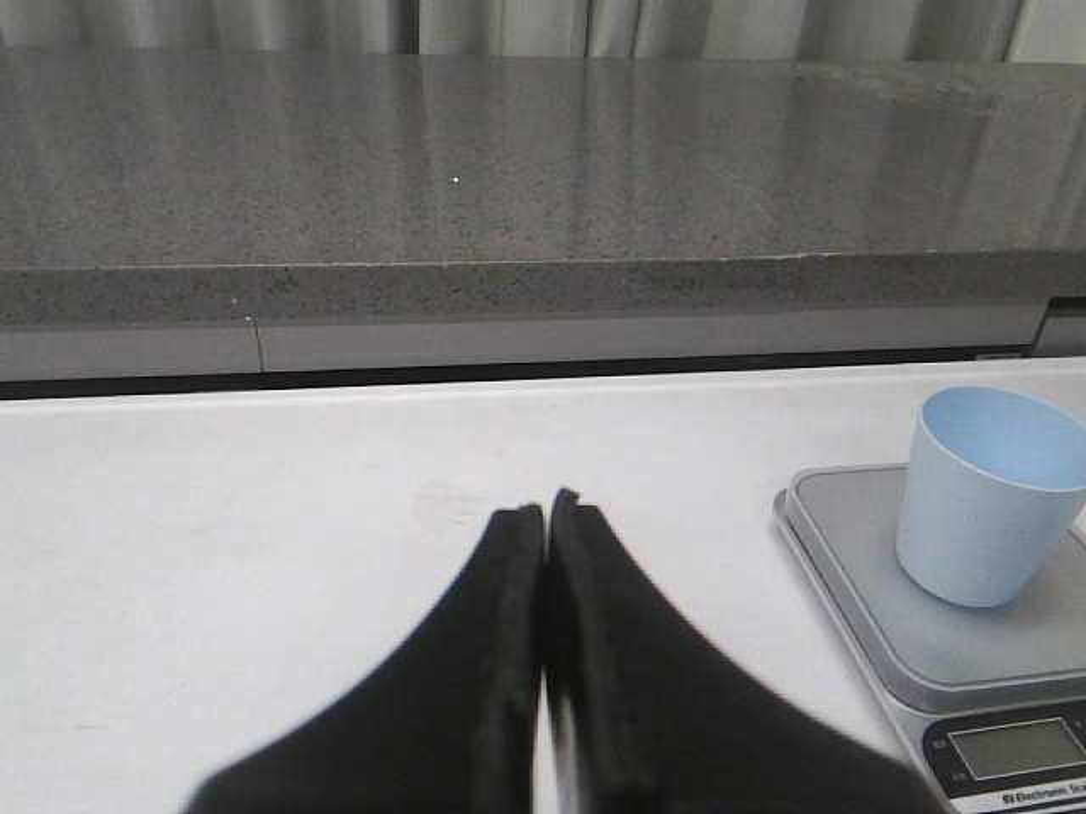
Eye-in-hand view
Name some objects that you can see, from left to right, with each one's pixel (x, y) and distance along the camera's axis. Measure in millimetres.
1. gray digital scale: [990, 704], 363 mm
2. light blue cup: [996, 479], 340 mm

